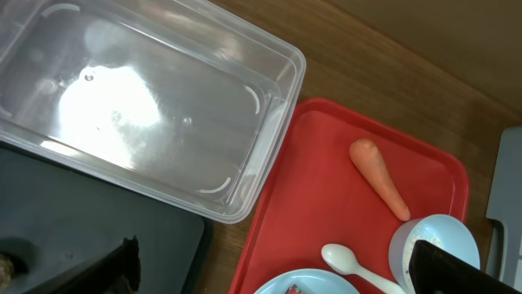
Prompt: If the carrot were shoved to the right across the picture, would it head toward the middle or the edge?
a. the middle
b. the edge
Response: b

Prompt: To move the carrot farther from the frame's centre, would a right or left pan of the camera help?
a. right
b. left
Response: b

